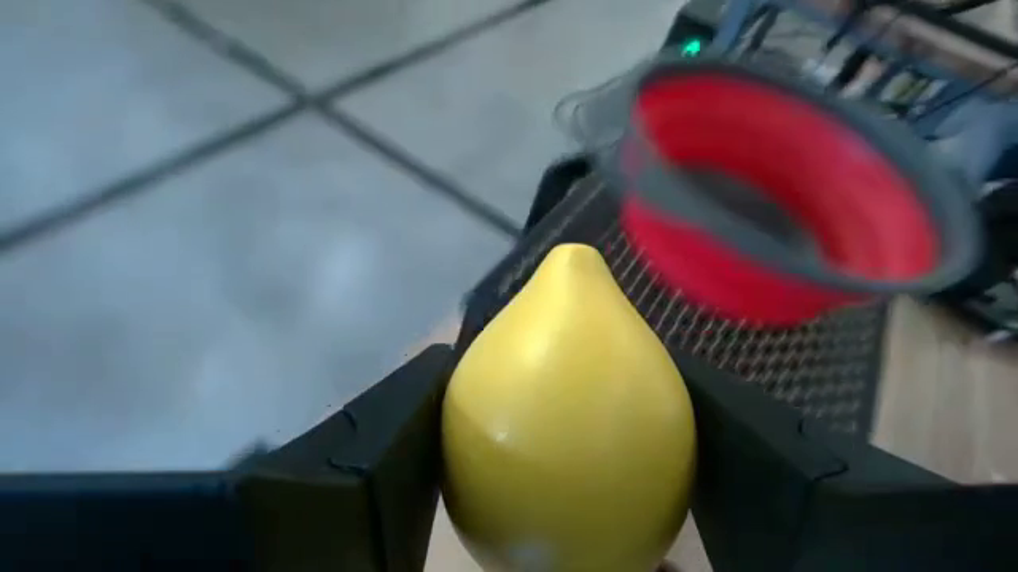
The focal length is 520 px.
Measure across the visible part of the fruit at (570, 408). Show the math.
Actual size: about 3.9 cm
Edge pixels: (442, 408), (691, 408)
Size in the image = 691 - 442 = 249 px
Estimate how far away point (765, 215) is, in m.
0.356
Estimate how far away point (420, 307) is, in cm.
143.3
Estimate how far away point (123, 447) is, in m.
1.064
